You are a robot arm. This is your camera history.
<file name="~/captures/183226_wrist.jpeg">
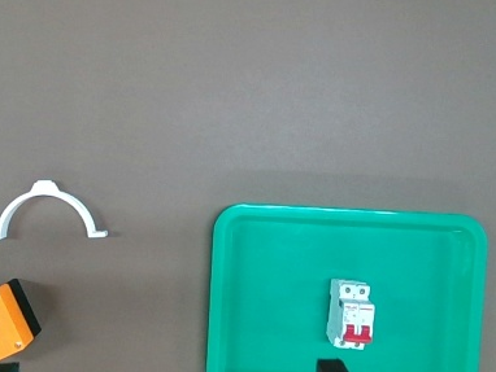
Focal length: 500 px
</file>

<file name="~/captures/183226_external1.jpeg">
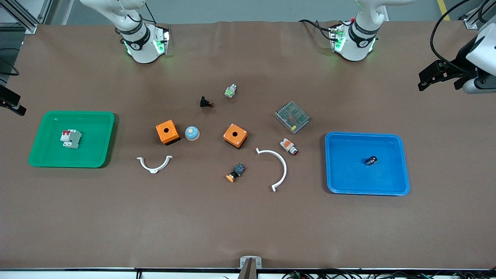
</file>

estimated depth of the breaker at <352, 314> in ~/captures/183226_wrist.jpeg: 0.587 meters
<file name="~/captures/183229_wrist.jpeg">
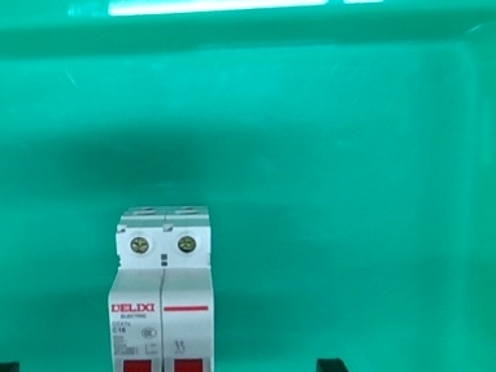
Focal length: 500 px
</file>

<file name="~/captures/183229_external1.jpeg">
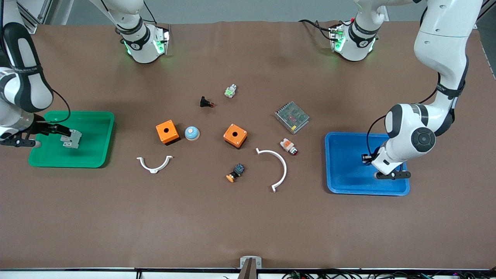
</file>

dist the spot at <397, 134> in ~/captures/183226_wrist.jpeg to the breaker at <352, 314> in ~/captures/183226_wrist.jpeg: 0.231 meters
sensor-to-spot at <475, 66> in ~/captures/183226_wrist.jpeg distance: 0.653 meters
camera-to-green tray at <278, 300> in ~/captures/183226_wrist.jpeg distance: 0.646 meters
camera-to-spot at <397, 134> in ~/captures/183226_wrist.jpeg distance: 0.649 meters
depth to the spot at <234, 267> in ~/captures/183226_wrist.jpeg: 0.640 meters
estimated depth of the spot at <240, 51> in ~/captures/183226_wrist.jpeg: 0.629 meters
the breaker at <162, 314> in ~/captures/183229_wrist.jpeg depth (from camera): 0.169 meters
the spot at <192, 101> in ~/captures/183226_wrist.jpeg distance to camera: 0.627 meters
